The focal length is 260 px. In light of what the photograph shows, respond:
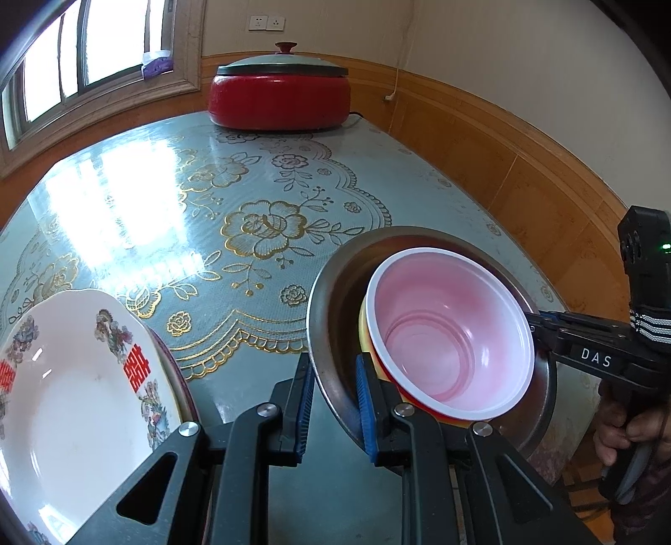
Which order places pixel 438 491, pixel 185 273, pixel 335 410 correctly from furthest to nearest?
pixel 185 273 > pixel 335 410 > pixel 438 491

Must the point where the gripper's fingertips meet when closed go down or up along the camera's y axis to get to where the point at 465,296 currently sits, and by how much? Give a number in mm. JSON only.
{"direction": "up", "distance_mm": 32}

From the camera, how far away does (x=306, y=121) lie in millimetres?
415

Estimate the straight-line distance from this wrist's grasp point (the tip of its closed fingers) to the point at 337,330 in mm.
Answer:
17

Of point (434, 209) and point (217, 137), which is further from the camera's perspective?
point (217, 137)

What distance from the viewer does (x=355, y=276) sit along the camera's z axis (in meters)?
0.164

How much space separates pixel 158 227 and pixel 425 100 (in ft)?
4.783

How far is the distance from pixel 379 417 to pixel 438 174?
0.466m

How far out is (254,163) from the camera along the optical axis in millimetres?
332

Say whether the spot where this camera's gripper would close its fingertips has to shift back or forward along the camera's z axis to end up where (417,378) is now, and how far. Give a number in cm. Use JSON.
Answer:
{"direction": "forward", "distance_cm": 2.9}

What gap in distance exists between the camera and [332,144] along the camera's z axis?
1.367 feet

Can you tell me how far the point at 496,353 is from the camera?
0.486ft

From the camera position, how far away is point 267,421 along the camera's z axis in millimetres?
72

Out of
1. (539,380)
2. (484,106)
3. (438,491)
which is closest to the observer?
(438,491)

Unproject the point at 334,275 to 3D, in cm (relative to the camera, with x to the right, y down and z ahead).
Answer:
(0.0, -1.0, 15.6)

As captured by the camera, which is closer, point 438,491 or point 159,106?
point 438,491

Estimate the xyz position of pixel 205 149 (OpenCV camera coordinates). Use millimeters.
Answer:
(-221, -247, 356)

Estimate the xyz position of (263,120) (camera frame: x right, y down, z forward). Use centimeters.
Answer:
(-13.1, -32.3, 39.3)

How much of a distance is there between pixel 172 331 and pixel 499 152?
1234mm

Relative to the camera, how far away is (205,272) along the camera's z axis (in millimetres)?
202

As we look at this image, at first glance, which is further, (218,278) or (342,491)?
(218,278)

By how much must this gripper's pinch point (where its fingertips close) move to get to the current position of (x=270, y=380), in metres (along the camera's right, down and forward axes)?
(-0.041, 0.023, 0.028)

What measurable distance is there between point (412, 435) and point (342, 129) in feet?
1.928

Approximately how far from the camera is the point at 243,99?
0.359 metres

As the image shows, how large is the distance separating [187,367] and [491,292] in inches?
8.56

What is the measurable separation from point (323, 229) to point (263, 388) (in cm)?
16.7

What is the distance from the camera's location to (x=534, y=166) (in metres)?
0.689
